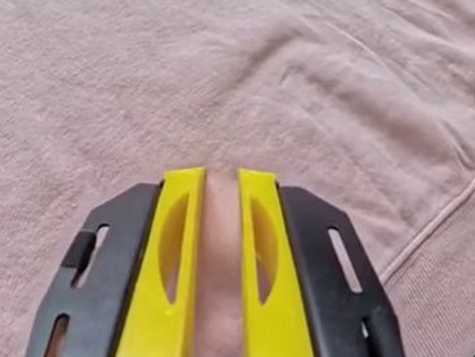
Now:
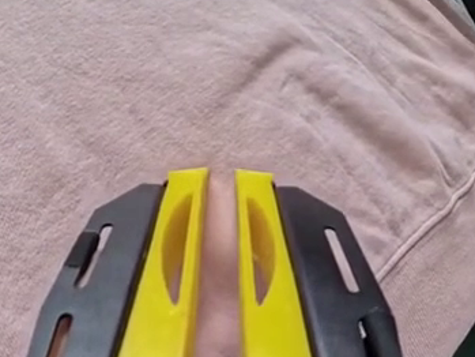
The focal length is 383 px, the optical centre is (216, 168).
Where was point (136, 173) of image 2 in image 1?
[132, 176]
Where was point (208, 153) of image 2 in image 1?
[205, 152]
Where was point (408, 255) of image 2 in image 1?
[424, 245]
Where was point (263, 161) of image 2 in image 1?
[262, 158]
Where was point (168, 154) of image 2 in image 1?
[163, 156]
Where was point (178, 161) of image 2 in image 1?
[175, 162]
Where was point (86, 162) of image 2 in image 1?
[83, 169]
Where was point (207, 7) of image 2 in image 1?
[202, 7]
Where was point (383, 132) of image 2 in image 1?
[393, 118]
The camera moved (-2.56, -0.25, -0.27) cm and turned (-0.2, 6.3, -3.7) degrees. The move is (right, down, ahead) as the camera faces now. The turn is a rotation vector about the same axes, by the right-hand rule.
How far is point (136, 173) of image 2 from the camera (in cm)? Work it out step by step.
Match in image 1: (132, 176)
Lens distortion: small
Without the rotation = (132, 176) rotated by (0.2, -6.3, 3.7) degrees = (86, 168)
Parallax in x = 86 − 136 = -50 px
Pixels from centre = 86 − 216 = -130 px
Depth = (focal length × move right − pixels from centre × move ahead) / parallax = (383 × (-2.56) − (-130) × (-0.27)) / (-50) = (-980.48 − 35.1) / (-50) = -1015.58 / (-50) = 20.3 cm
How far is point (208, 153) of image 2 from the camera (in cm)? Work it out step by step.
Match in image 1: (205, 152)
Lens distortion: small
Without the rotation = (205, 152) rotated by (0.2, -6.3, 3.7) degrees = (164, 148)
Parallax in x = 164 − 208 = -44 px
Pixels from centre = 164 − 216 = -52 px
Depth = (focal length × move right − pixels from centre × move ahead) / parallax = (383 × (-2.56) − (-52) × (-0.27)) / (-44) = (-980.48 − 14.04) / (-44) = -994.52 / (-44) = 22.6 cm
